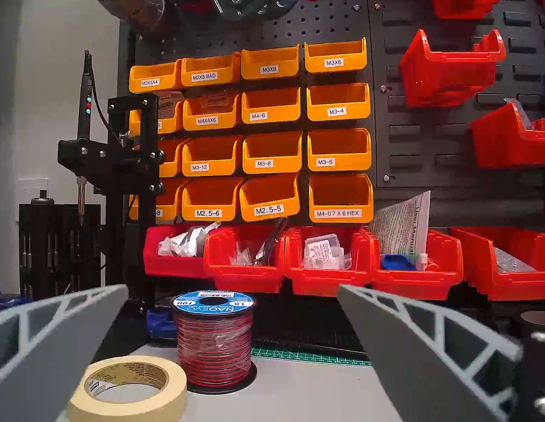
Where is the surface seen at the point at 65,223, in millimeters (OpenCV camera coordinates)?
(-317, 22, 468)

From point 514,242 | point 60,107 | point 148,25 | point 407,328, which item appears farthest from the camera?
point 60,107

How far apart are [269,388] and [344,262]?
7.79 inches

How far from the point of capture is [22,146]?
2.640ft

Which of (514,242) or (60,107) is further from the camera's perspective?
(60,107)

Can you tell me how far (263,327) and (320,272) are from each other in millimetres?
166

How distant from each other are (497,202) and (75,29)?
41.09 inches

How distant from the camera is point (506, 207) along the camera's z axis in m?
0.53

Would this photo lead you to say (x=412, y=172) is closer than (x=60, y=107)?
Yes

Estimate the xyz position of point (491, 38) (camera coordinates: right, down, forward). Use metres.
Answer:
(0.284, -0.217, 0.391)

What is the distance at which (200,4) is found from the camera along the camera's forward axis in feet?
1.82

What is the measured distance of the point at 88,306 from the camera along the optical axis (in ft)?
0.28

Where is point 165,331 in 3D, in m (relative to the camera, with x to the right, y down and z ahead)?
(-0.141, 0.165, 0.431)

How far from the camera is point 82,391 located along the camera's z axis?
0.26 metres

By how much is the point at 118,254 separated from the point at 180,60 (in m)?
0.34

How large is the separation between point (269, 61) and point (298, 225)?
26.4cm

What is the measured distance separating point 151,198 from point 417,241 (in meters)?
0.37

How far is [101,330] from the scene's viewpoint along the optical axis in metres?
0.09

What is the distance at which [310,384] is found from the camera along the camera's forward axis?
1.164ft

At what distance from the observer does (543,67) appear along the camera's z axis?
51.0 cm

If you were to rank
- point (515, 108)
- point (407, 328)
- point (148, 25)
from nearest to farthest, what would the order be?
point (407, 328) → point (515, 108) → point (148, 25)

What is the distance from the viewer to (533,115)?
51.8 centimetres

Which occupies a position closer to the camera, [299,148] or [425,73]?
[425,73]
